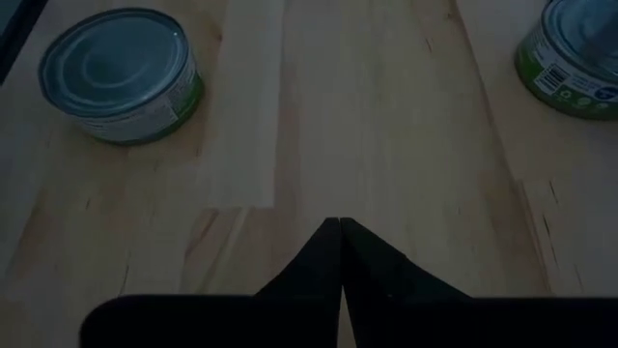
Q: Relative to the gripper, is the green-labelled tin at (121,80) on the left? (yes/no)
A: Yes.
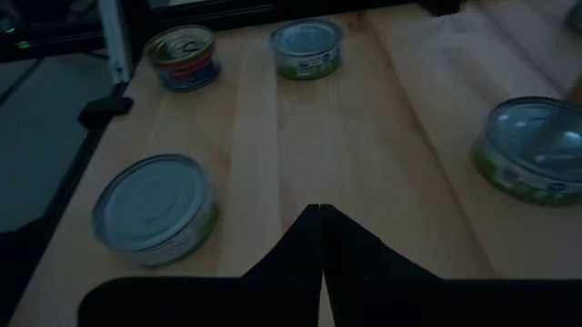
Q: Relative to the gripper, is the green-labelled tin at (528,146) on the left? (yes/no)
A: No.
